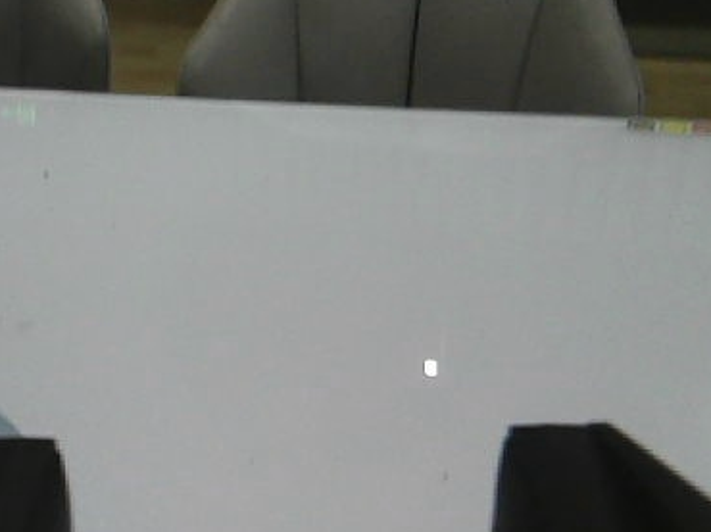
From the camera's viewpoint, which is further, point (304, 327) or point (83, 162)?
point (83, 162)

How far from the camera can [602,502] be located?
10.0 centimetres

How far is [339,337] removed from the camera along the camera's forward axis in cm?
59.0

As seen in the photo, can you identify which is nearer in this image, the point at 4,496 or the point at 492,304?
the point at 4,496

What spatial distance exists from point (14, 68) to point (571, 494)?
1203 mm

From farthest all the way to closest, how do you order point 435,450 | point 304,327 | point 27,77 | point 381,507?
point 27,77
point 304,327
point 435,450
point 381,507

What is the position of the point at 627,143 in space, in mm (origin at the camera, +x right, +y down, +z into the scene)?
(239, -109, 869)

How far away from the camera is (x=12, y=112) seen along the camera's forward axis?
880 millimetres

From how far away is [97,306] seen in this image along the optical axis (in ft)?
1.99

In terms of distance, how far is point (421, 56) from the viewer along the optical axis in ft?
3.54

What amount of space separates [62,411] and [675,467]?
1.064 feet

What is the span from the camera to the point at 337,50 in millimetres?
1066

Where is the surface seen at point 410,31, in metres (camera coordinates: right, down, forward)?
(0.061, -0.265, 1.075)

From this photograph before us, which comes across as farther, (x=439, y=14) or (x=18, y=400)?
(x=439, y=14)

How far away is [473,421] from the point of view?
1.727 ft

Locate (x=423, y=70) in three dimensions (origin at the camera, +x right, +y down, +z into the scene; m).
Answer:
(0.077, -0.222, 1.081)

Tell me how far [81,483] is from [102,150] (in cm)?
41.4

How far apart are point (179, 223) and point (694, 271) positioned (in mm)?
366

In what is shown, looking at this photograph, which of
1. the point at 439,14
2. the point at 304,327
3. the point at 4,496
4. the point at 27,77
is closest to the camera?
the point at 4,496

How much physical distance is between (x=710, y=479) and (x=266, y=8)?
2.339 ft

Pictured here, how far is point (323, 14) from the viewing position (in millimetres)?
1055

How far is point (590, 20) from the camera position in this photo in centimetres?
99.3
